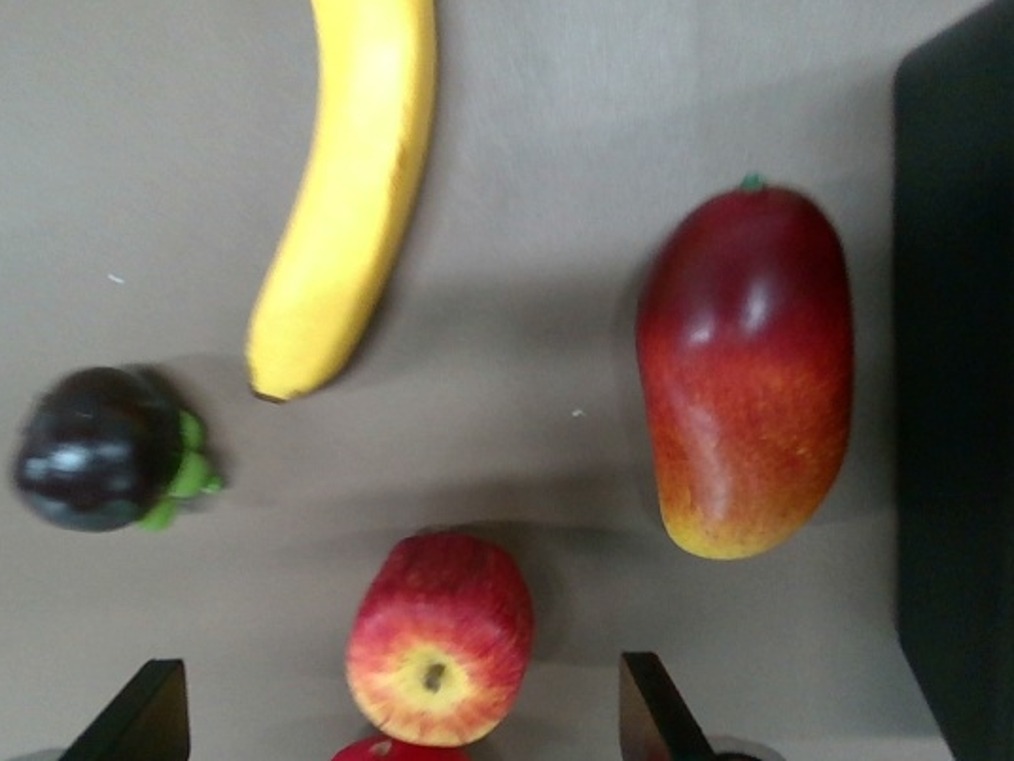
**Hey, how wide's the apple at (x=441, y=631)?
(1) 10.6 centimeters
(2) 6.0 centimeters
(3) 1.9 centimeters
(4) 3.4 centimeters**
2

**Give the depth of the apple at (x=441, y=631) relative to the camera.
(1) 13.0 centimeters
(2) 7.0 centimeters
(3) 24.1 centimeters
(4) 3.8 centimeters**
3

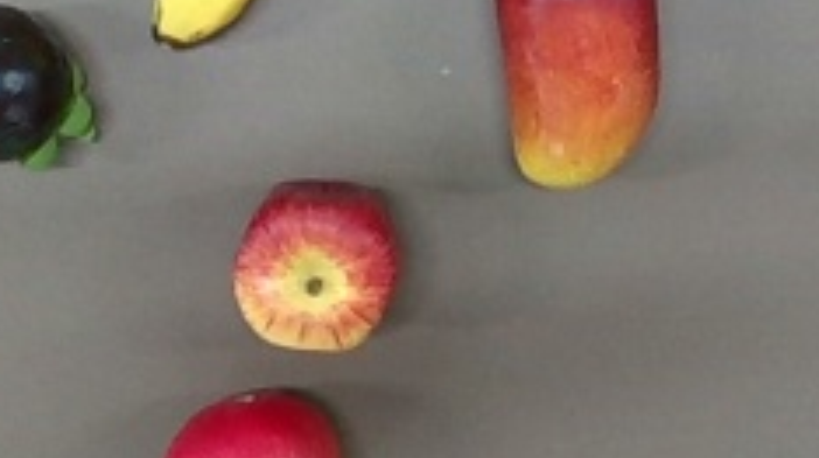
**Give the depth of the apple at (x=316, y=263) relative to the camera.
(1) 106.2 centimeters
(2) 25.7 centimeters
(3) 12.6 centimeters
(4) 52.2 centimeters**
4

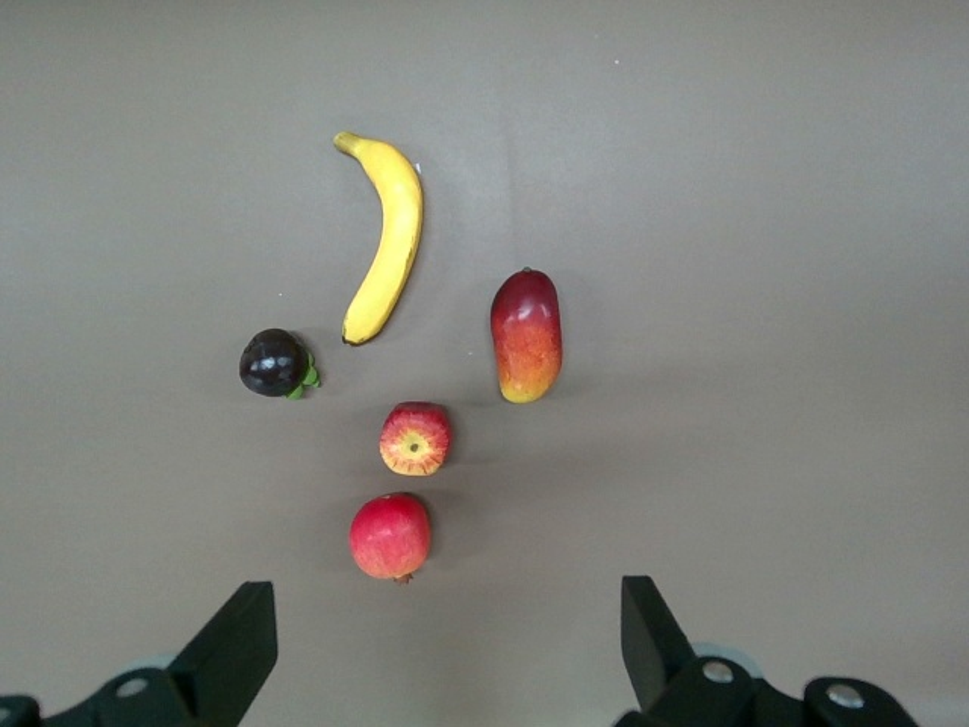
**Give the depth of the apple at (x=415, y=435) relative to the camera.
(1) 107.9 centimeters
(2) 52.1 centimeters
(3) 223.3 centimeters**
2

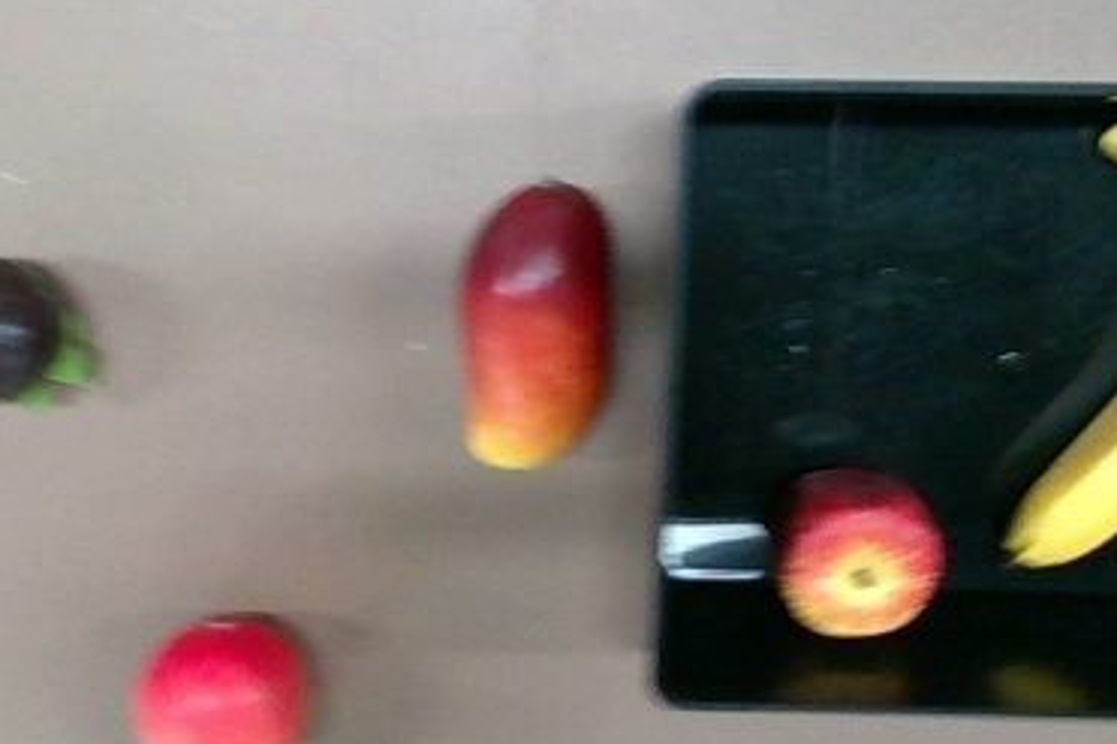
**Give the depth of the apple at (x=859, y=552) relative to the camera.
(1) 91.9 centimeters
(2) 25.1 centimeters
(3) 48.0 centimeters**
3

